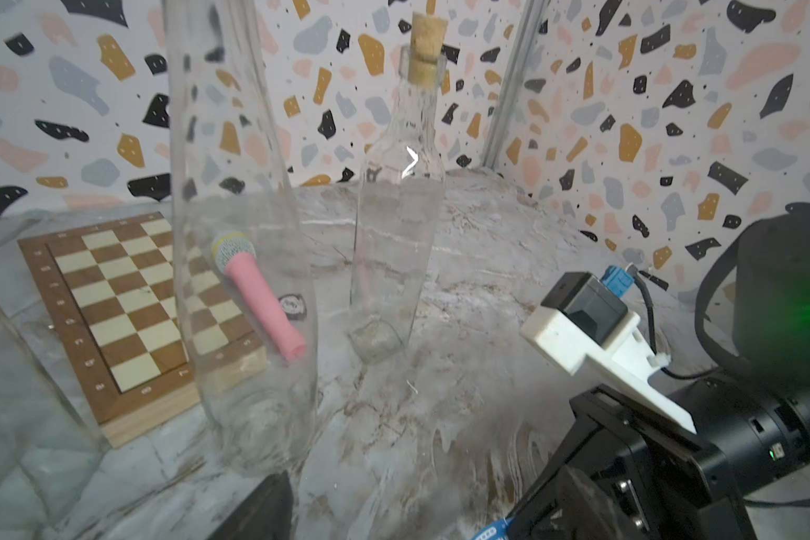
Prompt: Would the gripper still be short of the wooden chessboard located at <120, 299> after advancing 0.1 meters in the direction it points?
Response: Yes.

Prompt: Is the wooden chessboard located at <120, 299> positioned to the left or right of the gripper in this frame?
Response: left

